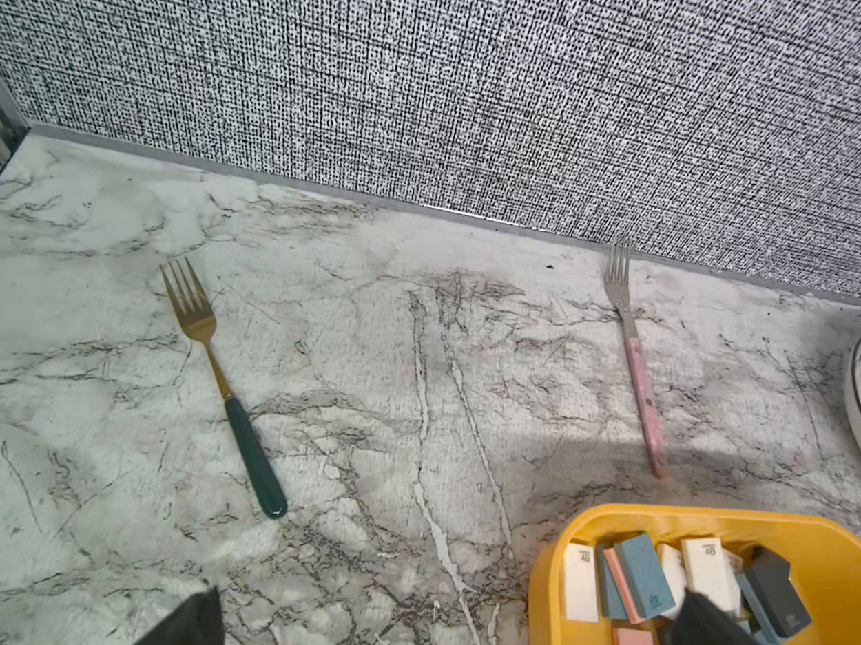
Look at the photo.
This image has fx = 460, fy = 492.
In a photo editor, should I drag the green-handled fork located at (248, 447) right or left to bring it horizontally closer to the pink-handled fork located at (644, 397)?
Right
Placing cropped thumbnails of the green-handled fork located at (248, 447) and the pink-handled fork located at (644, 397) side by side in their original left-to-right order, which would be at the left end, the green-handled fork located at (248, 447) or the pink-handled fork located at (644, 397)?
The green-handled fork
